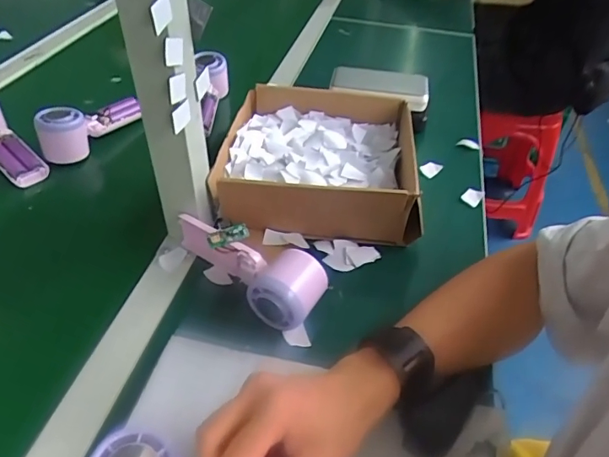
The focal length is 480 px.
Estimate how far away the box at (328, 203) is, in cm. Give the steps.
Edge pixels: (207, 178), (418, 178)
Real span ≈ 25.6 cm
Span in the image = 418 - 207 = 211 px
Distance = focal length * real span / span in the image = 480 * 25.6 / 211 = 58.2 cm
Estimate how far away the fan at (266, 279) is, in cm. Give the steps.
Edge pixels: (183, 214), (301, 324)
Real span ≈ 15.6 cm
Span in the image = sqrt((301 - 183)^2 + (324 - 214)^2) = 161 px
Distance = focal length * real span / span in the image = 480 * 15.6 / 161 = 46.5 cm
